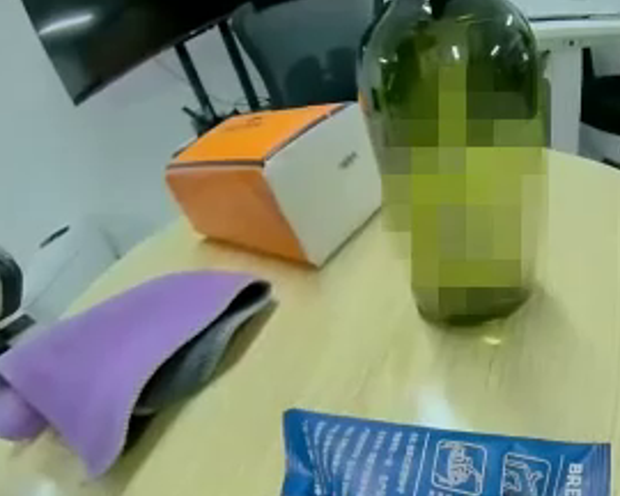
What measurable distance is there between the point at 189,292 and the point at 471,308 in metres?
0.191

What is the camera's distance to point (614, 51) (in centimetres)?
136.3

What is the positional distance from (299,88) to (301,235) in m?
1.483

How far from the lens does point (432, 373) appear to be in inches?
6.43

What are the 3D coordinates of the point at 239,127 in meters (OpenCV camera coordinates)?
(-0.063, -0.106, 0.318)

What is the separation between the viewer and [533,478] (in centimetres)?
9.9

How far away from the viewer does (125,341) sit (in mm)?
237

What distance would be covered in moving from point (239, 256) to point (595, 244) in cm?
29.3

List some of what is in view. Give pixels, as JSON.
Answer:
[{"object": "blue packet", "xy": [451, 474]}]

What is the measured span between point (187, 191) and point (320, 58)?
1.406 m

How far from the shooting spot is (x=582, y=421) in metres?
0.109

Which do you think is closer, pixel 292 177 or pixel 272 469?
pixel 272 469

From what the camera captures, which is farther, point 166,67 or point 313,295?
point 166,67

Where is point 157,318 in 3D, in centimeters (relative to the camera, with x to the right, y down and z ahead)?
(-10.8, 4.5, 24.3)

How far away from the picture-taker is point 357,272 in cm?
25.2

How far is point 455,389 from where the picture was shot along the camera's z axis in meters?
0.150

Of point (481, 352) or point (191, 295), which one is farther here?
point (191, 295)

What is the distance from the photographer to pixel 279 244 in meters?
0.281
